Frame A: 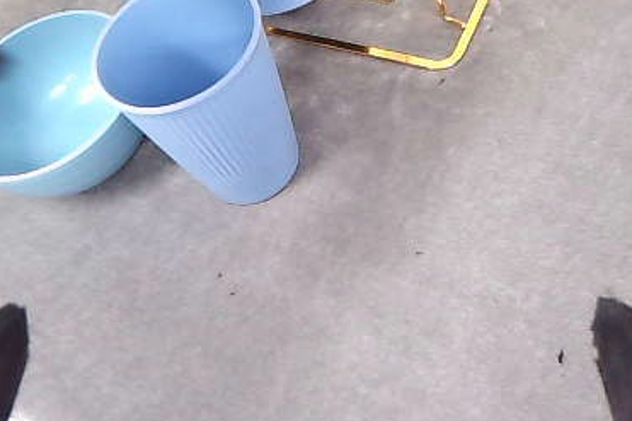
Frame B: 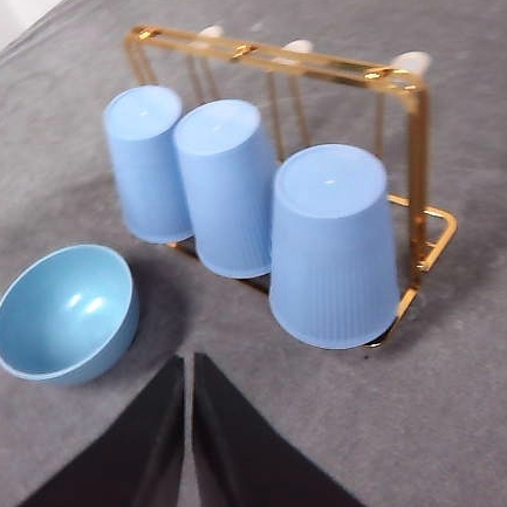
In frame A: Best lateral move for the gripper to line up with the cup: left.
